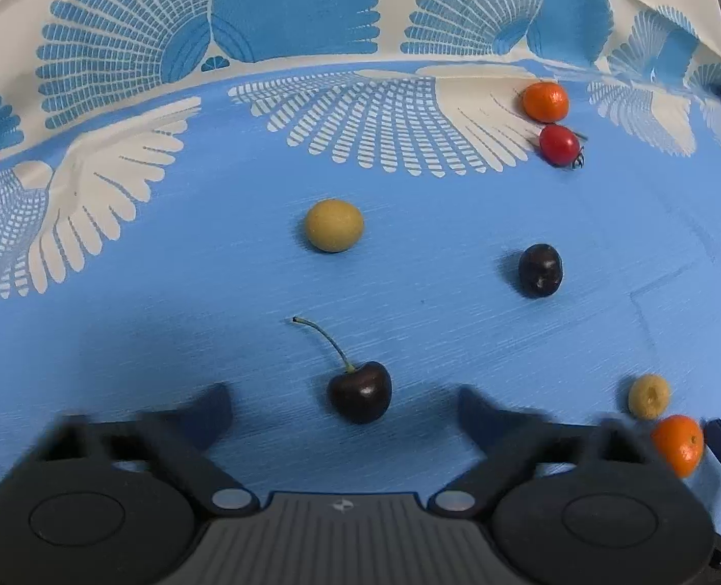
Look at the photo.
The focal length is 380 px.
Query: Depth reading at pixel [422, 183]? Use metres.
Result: 0.222
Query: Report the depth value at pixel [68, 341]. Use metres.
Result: 0.161
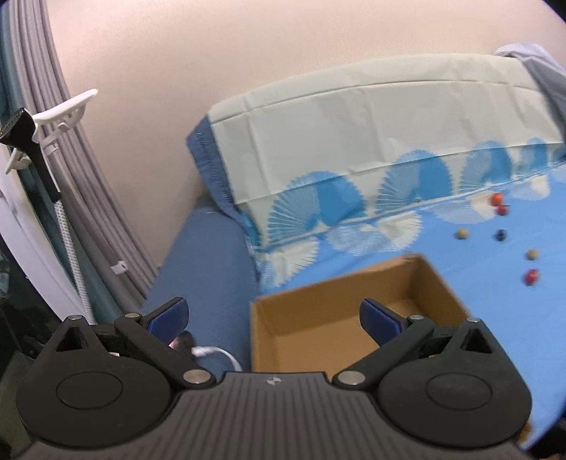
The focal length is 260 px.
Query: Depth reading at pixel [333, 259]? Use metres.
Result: 0.633
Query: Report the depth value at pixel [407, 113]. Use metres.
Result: 0.588
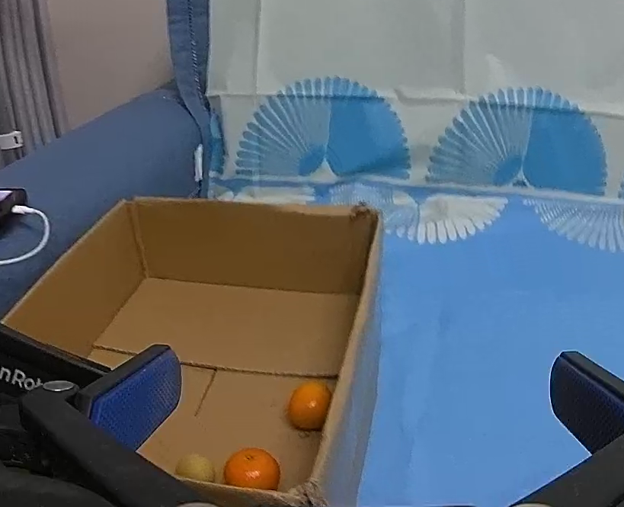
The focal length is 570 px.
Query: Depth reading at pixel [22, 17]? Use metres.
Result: 1.029
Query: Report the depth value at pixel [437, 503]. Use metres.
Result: 0.400
